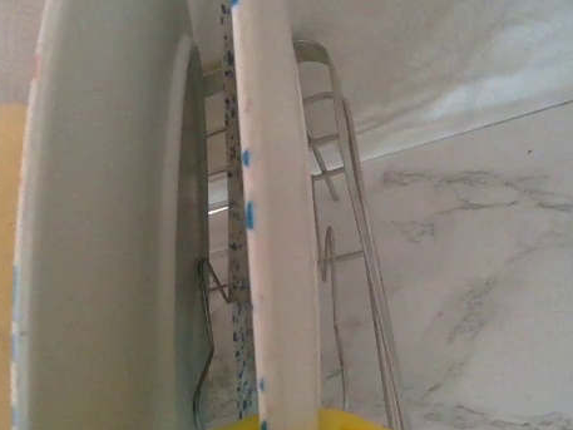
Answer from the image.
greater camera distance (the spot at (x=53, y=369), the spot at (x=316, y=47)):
spot at (x=316, y=47)
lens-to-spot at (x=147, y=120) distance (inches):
3.8
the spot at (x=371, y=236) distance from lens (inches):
12.2
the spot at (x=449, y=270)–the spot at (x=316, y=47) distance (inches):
5.6
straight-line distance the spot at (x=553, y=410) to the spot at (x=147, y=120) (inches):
9.0
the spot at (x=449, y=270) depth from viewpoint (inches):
11.0
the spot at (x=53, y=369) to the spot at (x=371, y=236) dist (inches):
10.2
